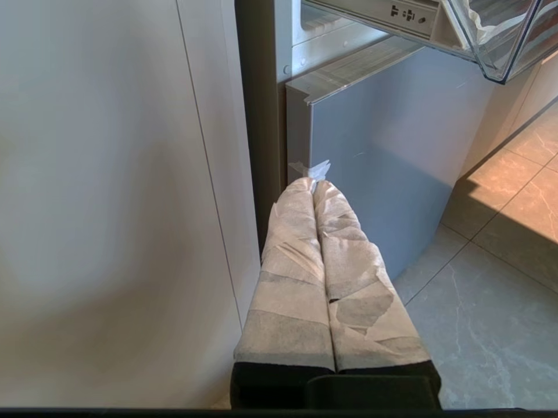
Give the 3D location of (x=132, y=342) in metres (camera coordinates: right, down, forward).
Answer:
(-0.233, 0.210, 0.601)

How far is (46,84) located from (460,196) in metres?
1.449

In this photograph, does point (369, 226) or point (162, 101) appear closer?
point (162, 101)

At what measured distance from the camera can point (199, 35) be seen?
394 mm

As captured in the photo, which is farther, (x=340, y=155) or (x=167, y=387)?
(x=167, y=387)

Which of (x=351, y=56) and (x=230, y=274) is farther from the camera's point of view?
(x=230, y=274)

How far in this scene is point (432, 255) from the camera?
1276 millimetres

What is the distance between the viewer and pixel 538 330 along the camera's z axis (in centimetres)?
107.6

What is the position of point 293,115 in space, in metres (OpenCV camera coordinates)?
(0.017, -0.120, 0.492)

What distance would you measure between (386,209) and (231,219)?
0.349 metres

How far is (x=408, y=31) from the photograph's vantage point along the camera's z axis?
0.404 meters

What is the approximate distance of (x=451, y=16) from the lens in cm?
36.1

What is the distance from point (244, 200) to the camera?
59.7 cm

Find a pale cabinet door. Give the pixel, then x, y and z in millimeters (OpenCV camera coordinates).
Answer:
(52, 173), at (-221, -35, 370)

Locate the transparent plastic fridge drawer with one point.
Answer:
[494,40]

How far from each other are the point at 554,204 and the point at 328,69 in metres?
1.338

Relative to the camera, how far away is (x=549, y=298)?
1.150m

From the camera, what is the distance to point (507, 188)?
1.493m

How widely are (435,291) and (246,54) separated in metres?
0.973
